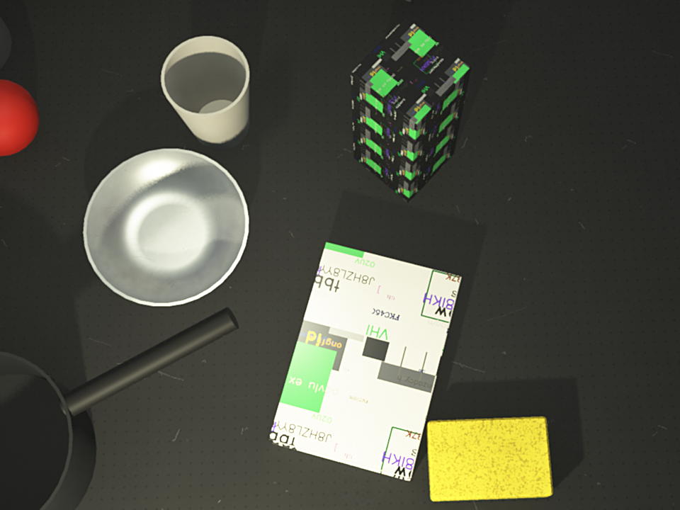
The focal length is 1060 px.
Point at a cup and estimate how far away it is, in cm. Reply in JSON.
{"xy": [210, 89], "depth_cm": 109.3}
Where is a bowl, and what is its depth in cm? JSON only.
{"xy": [166, 227], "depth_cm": 107.6}
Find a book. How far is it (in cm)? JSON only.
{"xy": [366, 361], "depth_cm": 100.2}
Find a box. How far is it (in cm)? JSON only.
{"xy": [407, 108], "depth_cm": 89.5}
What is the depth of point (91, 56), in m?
1.138
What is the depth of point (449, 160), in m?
1.093
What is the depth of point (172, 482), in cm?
100.7
